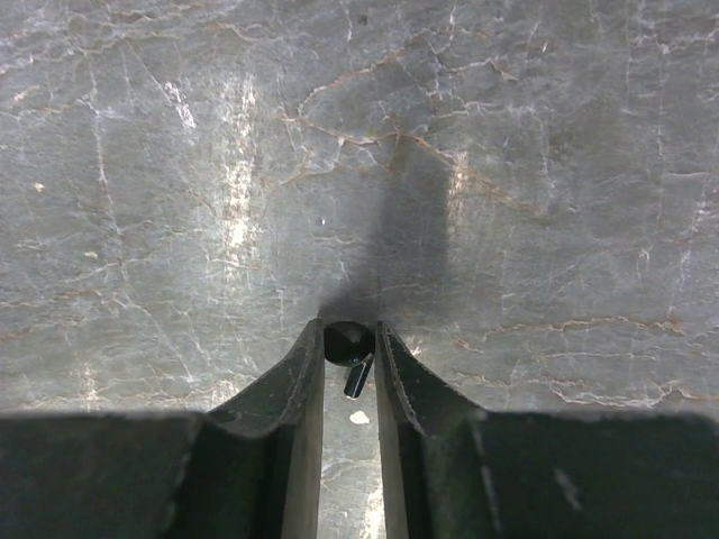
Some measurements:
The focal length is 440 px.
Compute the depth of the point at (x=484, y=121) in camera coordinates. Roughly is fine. The point at (x=484, y=121) sits about 12 centimetres away.
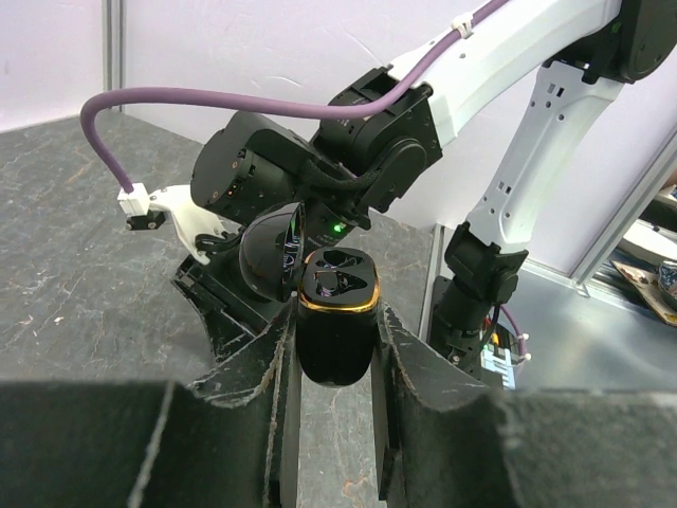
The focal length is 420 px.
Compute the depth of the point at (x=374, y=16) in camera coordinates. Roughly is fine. The point at (x=374, y=16) sits about 69 centimetres away.
